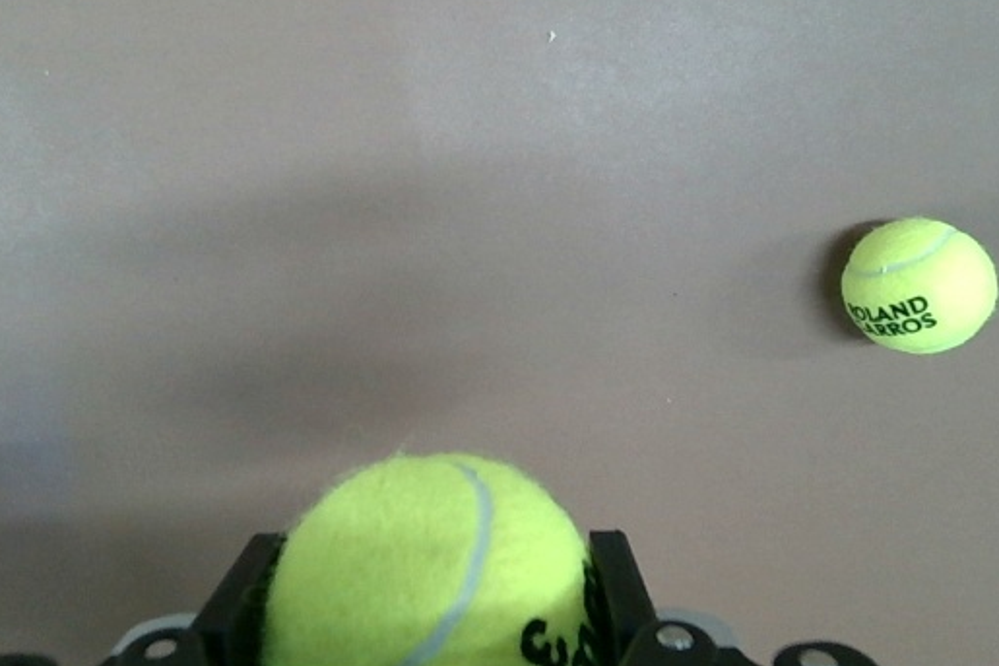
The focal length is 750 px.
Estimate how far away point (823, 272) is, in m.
0.409
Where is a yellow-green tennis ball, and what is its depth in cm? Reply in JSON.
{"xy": [920, 290], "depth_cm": 35.2}
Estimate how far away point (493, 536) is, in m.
0.123
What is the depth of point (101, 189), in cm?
39.8
